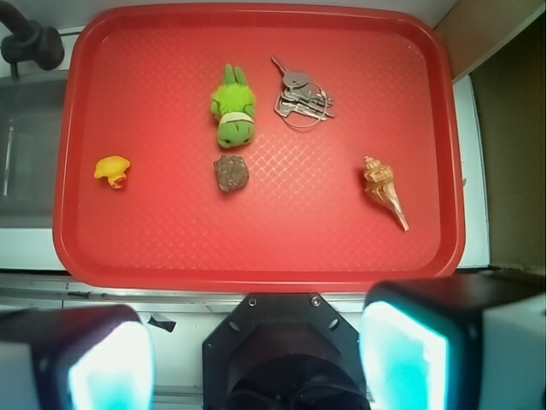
the rock breadth - 3.1 centimetres
distance camera to the rock - 26.1 centimetres
width of the yellow rubber duck - 3.0 centimetres
true distance the green plush toy at (232, 116) to the rock at (232, 171) - 5.0 centimetres
3D distance between the tan spiral seashell at (384, 190) and the red tray at (257, 257) - 13.9 centimetres
